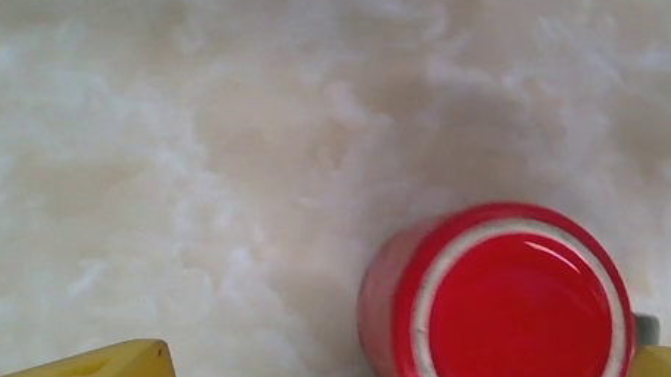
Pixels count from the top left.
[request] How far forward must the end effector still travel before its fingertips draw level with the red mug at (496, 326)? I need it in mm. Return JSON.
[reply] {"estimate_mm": 71}
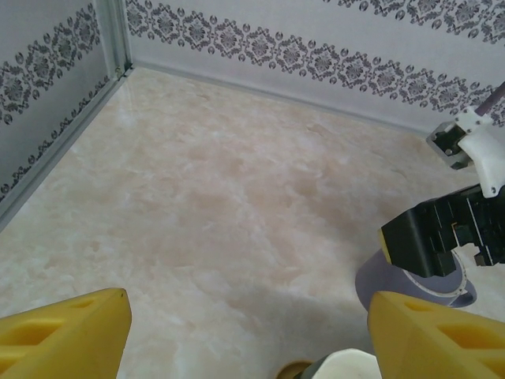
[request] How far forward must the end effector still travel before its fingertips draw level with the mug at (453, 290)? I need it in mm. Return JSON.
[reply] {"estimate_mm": 145}
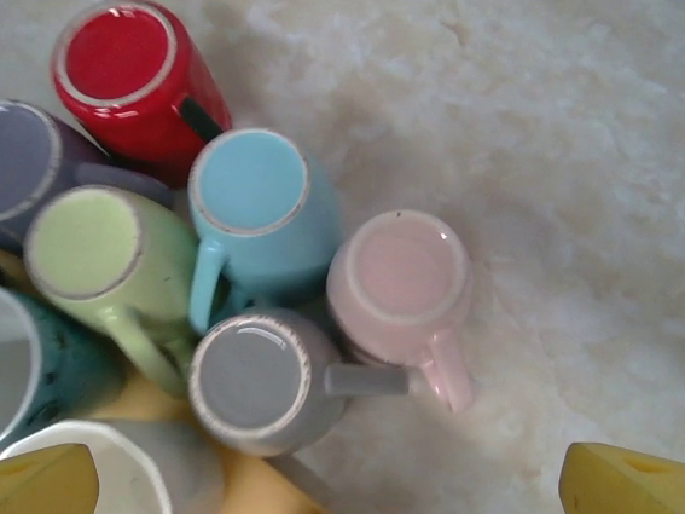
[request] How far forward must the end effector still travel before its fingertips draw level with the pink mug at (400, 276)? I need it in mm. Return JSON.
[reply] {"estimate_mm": 121}
